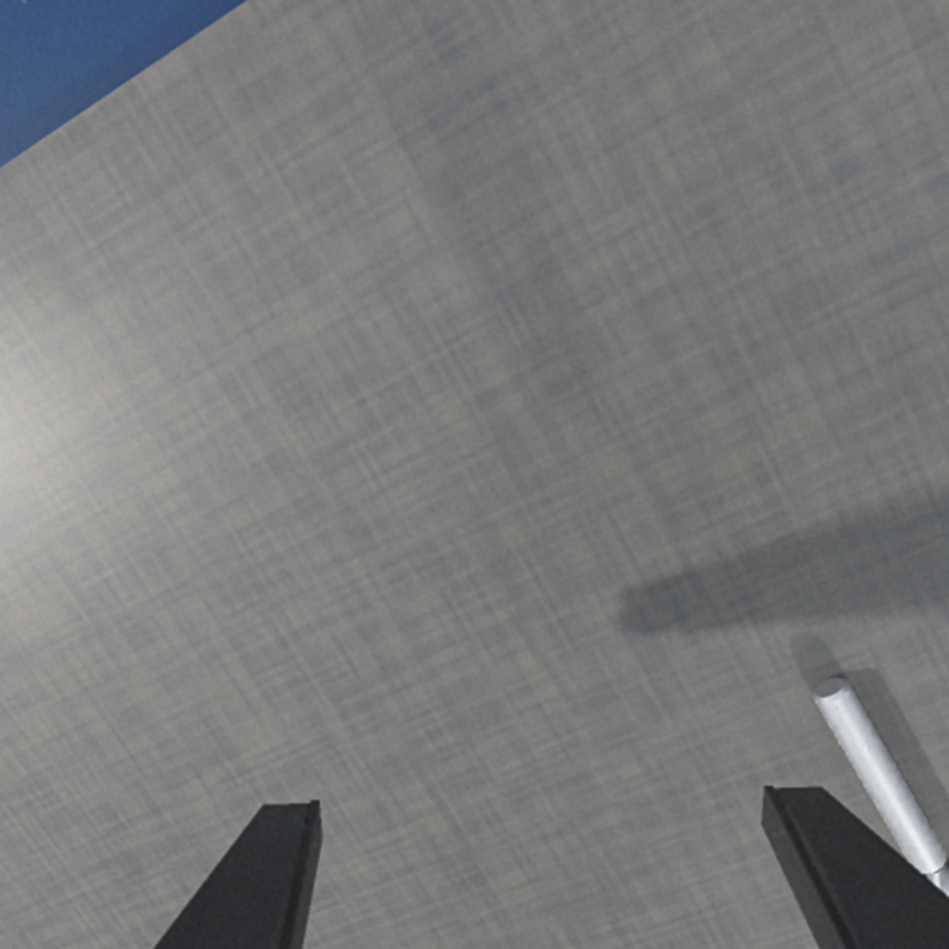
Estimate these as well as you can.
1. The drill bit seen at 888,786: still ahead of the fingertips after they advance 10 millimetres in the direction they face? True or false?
True
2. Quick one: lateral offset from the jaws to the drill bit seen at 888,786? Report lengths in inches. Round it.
It's 2 inches to the right.
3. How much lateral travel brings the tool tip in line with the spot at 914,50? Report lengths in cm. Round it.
It's 5 centimetres to the right.
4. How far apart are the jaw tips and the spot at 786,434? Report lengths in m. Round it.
0.07 metres from the fingertips.
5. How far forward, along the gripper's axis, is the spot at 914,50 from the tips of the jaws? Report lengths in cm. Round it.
About 3 centimetres along the axis.
